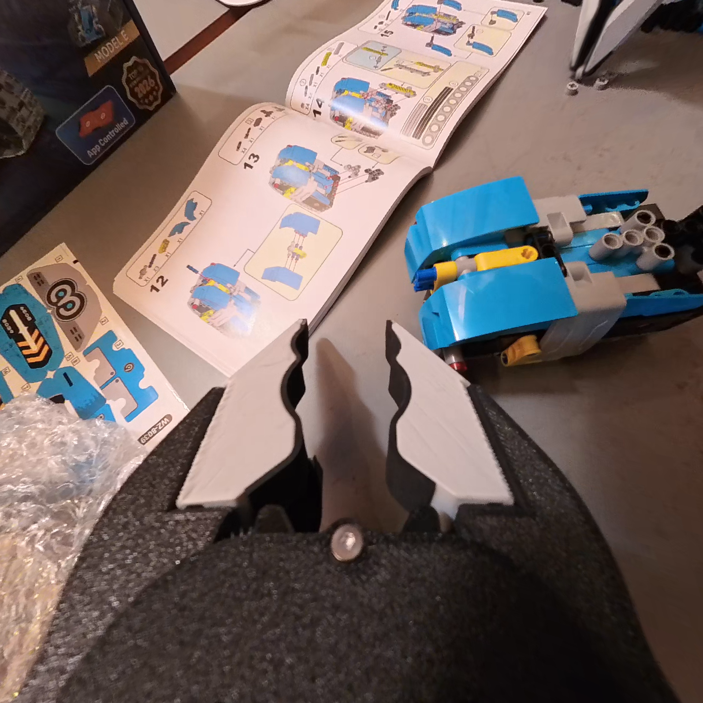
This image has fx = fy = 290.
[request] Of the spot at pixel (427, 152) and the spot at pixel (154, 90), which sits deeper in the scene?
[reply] spot at pixel (154, 90)
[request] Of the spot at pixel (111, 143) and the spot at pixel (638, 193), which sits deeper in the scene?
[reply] spot at pixel (111, 143)
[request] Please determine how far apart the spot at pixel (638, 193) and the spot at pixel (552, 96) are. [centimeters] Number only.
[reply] 13.8
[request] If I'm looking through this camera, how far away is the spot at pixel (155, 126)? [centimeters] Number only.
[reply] 23.4
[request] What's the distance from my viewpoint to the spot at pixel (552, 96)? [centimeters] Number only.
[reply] 20.9
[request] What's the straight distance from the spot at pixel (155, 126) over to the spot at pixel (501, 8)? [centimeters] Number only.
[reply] 29.5
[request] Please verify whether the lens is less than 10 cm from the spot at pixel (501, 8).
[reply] no
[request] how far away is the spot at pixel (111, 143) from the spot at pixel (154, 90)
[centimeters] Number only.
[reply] 5.4
